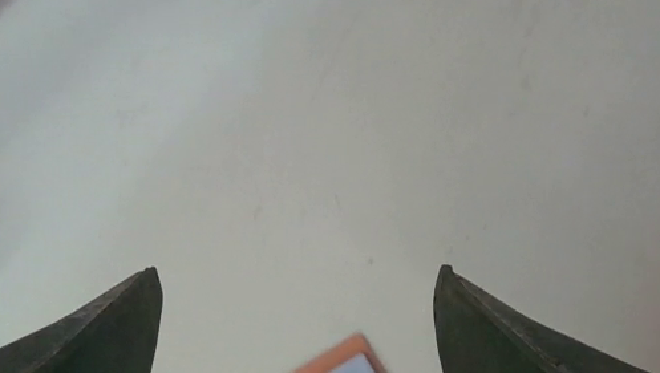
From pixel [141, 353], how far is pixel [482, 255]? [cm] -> 31.7cm
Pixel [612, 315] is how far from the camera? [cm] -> 36.7cm
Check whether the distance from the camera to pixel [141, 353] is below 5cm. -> Nope
